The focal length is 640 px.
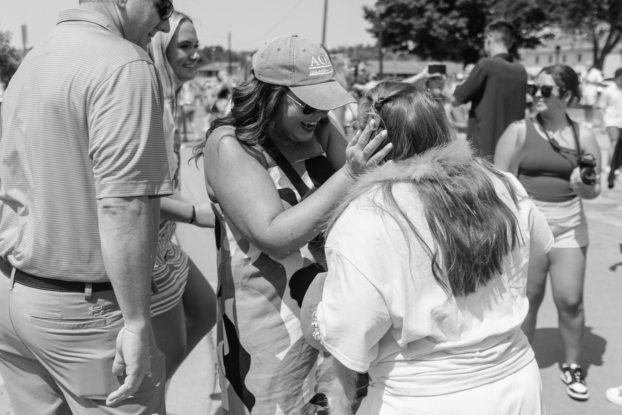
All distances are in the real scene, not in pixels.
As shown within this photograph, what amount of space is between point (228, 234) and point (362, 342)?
71 centimetres

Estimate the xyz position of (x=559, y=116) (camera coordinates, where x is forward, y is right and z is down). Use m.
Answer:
(3.47, 1.38, -0.51)

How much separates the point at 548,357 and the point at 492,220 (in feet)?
8.94

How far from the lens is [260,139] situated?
195 cm

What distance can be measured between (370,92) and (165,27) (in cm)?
72

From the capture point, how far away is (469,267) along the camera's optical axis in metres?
1.51

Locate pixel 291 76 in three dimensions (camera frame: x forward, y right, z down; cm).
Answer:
(192, -6, -40)

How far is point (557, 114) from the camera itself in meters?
3.47

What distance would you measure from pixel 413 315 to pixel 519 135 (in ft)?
7.33

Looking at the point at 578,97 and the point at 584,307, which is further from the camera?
the point at 584,307

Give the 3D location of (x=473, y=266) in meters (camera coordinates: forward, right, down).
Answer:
(1.52, 0.39, 0.14)

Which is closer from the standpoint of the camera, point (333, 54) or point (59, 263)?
point (59, 263)

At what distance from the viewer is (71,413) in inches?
80.2

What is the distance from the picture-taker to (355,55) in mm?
62519

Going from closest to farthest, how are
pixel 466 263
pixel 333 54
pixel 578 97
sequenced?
pixel 466 263
pixel 578 97
pixel 333 54

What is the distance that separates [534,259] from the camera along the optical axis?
3.40 m

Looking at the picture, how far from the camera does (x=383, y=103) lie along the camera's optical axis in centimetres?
166

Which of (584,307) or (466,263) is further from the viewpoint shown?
(584,307)

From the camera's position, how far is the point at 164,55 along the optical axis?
2797 millimetres

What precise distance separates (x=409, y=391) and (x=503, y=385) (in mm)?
239

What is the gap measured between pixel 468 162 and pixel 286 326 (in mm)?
786

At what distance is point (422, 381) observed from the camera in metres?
1.57

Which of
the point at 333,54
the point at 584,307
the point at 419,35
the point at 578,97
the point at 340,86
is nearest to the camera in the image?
the point at 340,86
